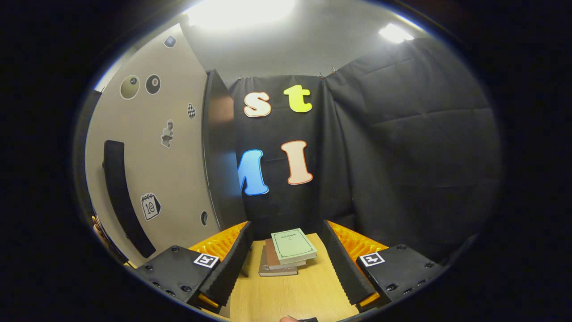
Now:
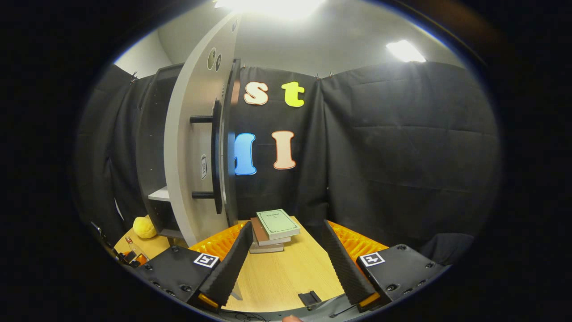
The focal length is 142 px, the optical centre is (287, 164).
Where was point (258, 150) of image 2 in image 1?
[268, 166]
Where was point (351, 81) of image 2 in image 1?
[357, 72]
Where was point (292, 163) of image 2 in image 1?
[309, 176]
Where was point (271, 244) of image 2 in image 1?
[283, 268]
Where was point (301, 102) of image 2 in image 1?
[308, 105]
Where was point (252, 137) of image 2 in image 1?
[259, 153]
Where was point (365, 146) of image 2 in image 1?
[389, 145]
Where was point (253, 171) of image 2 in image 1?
[265, 189]
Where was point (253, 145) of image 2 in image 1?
[261, 162]
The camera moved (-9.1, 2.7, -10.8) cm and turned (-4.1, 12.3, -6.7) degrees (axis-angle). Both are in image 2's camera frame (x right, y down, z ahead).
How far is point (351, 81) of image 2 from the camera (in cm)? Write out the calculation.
Same point in image 1: (357, 72)
Lens distortion: too large to triangulate
Depth: about 75.1 cm
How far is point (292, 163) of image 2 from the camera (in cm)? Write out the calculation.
Same point in image 1: (309, 176)
Lens distortion: small
Corrected for the turn = (309, 176) rotated by (4.1, -12.3, 6.7) degrees = (277, 166)
Parallax in x = 277 - 292 = -15 px
Pixels from centre = 277 - 287 = -10 px
Depth = (focal length * move right - pixels from centre * move ahead) / parallax = (142 * (-9.1) - (-10) * (-10.8)) / (-15) = (-1292.2 - 108) / (-15) = -1400.2 / (-15) = 93.3 cm
